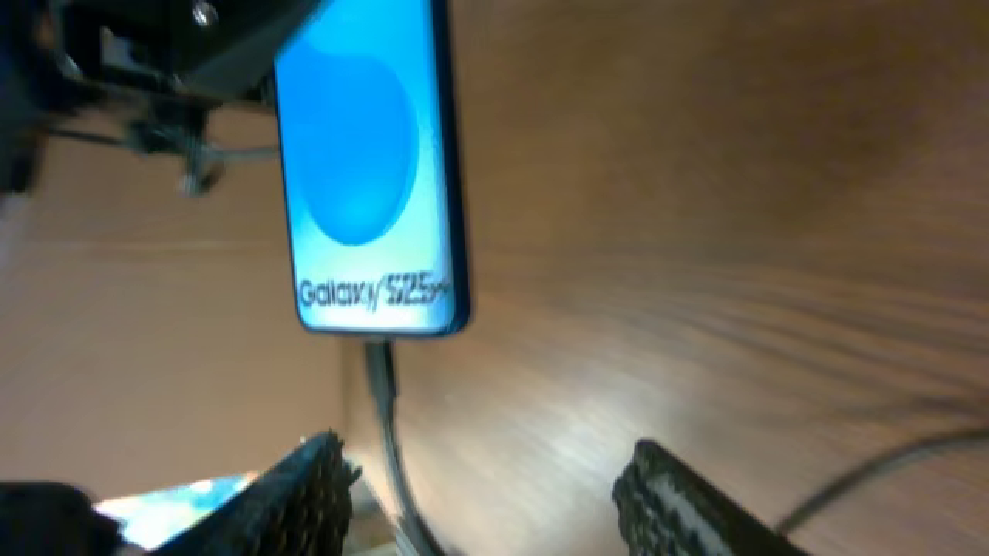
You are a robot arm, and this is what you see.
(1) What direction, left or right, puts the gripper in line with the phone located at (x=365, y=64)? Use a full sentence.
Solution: To reach the phone located at (x=365, y=64), the hand has to go left.
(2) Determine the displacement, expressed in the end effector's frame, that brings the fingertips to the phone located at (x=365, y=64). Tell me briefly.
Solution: Move 0.031 m left, 0.068 m up and 0.062 m forward.
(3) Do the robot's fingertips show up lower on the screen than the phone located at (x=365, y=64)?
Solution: Yes.
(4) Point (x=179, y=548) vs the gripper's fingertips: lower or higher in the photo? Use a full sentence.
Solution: In the photo, point (x=179, y=548) appears lower than the gripper's fingertips.
